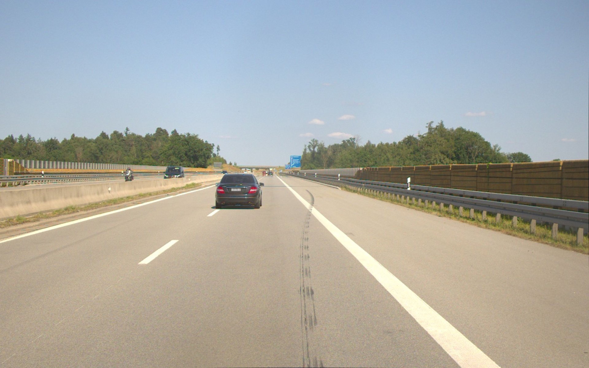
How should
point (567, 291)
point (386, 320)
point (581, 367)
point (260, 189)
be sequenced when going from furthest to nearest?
point (260, 189) → point (567, 291) → point (386, 320) → point (581, 367)

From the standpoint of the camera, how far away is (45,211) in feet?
108

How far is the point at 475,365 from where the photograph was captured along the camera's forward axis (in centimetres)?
830

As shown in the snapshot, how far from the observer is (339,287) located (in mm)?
13791

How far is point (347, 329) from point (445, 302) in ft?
8.10

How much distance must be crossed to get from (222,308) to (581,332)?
3.85m

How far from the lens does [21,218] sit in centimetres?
2900

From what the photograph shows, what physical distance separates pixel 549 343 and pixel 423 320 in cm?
169

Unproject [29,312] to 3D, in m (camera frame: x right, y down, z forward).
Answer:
(-2.78, 1.39, 11.10)

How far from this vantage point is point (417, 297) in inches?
499

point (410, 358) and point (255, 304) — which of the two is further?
point (255, 304)

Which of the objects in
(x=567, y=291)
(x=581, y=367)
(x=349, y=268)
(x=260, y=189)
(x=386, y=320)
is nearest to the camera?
(x=581, y=367)

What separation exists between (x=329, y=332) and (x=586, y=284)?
18.6 feet

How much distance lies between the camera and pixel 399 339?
31.5 ft

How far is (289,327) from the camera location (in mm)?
10237

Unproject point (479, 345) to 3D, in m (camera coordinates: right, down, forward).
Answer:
(1.63, 1.44, 9.21)

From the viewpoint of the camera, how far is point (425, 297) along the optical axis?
41.8 ft

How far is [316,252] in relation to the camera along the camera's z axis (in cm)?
1935

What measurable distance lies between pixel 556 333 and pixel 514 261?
25.7ft

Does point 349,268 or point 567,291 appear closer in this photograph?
point 567,291

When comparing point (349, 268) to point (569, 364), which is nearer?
point (569, 364)

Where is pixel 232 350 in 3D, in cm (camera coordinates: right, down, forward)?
(-51, 143, 883)

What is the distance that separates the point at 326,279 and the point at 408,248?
6.10 meters
